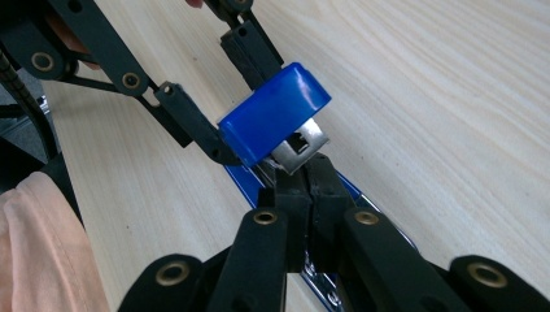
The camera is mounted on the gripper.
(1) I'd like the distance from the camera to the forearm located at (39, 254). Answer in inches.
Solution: 7.7 inches
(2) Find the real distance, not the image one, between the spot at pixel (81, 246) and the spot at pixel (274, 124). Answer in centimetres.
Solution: 20.0 centimetres
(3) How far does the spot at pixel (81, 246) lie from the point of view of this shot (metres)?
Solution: 0.207 metres
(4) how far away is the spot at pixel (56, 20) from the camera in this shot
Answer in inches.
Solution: 3.3 inches
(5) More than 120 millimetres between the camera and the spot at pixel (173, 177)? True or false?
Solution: True
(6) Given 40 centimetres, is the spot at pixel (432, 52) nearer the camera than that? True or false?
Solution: True
